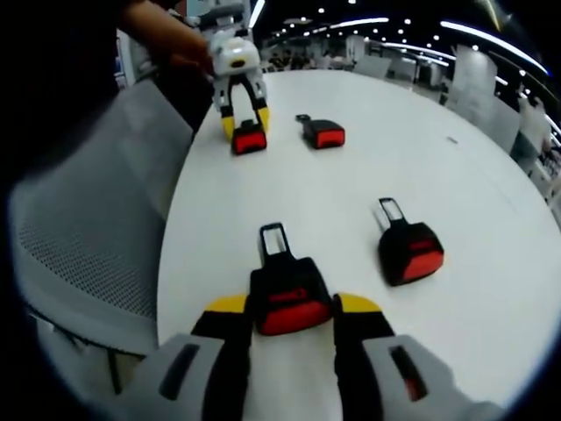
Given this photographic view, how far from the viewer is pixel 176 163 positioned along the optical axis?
0.281m

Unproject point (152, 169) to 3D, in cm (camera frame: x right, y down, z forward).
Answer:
(-19.9, -6.8, 21.7)

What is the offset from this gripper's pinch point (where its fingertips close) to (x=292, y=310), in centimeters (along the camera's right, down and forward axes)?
(0.0, -0.5, -2.6)

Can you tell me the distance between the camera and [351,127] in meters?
0.319

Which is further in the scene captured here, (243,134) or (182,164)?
(182,164)

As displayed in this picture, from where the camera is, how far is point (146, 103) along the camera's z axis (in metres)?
0.230

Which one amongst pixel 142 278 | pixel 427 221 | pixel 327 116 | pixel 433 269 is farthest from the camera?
pixel 327 116

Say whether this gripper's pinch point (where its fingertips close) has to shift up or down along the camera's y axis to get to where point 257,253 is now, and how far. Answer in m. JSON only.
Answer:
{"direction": "up", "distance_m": 0.029}

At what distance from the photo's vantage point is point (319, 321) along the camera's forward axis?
4.03 inches

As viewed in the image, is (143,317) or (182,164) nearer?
(143,317)

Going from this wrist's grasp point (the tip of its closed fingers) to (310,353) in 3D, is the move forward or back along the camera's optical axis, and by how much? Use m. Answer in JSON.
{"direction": "back", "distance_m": 0.025}

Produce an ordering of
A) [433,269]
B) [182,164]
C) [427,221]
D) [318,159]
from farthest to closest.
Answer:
[182,164], [318,159], [427,221], [433,269]

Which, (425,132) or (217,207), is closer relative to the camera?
(217,207)

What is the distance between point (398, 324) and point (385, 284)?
3.6 cm

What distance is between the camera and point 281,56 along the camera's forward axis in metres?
3.683

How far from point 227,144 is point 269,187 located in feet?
0.505

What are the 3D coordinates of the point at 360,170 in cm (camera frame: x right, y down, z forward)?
(9.7, -5.9, 22.4)

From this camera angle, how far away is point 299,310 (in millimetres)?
100

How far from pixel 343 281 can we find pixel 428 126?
507 millimetres

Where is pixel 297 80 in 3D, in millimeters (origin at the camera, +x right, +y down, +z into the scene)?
(59, -707, 782)

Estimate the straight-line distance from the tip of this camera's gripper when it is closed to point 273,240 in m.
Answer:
0.057

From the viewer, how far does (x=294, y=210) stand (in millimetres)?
187

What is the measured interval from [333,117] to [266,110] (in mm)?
156

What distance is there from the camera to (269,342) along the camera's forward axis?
107 mm

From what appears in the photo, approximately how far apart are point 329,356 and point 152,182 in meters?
0.285

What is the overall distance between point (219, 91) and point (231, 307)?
1.073 feet

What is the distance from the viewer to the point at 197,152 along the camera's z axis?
0.976ft
